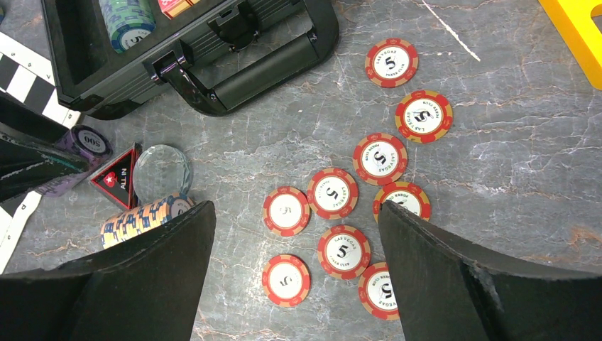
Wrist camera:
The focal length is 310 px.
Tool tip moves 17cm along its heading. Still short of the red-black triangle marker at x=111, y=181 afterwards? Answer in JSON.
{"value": false}

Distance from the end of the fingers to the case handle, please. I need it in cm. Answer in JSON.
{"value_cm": 14.2}

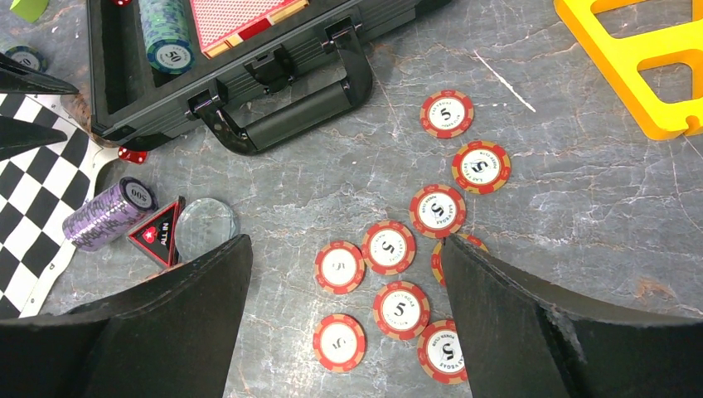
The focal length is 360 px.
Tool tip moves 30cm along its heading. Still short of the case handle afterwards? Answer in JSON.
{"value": false}

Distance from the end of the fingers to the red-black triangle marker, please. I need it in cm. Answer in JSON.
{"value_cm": 25.2}

